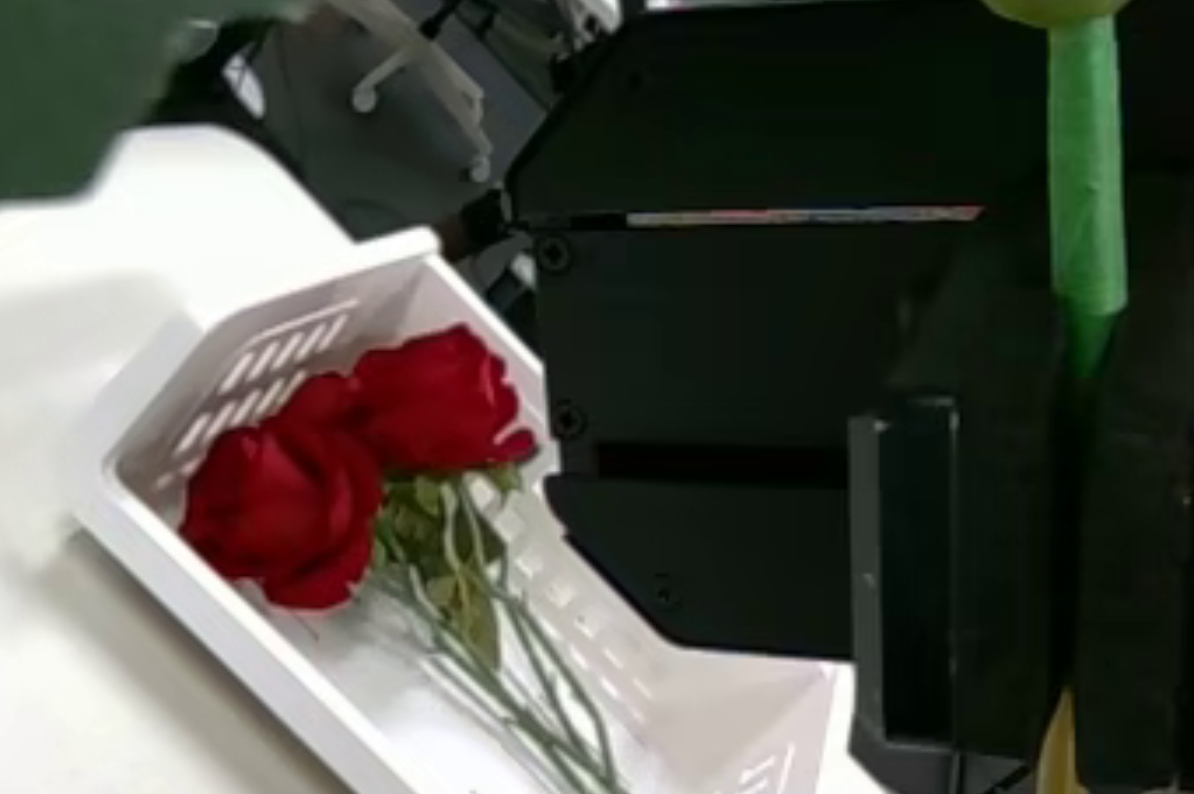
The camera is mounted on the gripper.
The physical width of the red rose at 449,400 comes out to 0.078 m.
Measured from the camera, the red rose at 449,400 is 0.657 m away.
